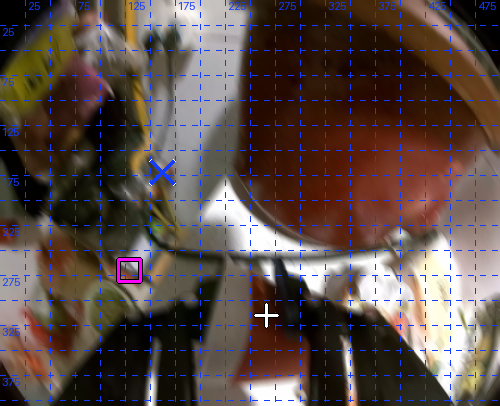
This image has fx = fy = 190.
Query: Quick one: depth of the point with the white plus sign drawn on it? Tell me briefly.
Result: It's roughly 0.089 metres from the lens.
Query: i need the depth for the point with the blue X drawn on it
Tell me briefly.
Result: The depth is 0.499 metres.
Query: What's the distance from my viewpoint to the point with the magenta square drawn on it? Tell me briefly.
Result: Somewhere near 0.650 metres.
